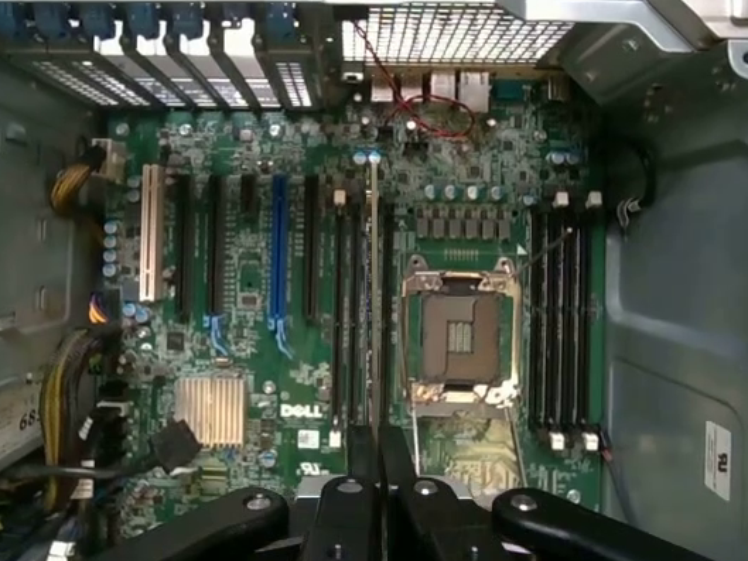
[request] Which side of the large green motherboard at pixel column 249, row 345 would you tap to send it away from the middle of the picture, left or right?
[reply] Right.
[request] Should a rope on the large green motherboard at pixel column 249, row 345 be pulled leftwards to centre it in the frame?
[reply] No.
